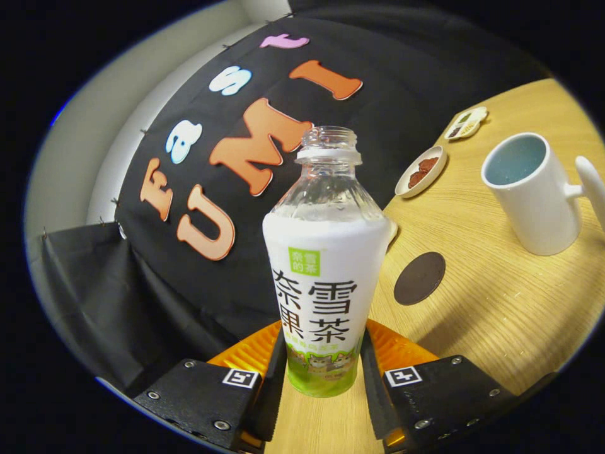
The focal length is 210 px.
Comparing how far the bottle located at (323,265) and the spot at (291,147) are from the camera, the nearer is the bottle located at (323,265).
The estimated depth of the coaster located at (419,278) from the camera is 25 cm.
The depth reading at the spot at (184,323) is 75 cm.
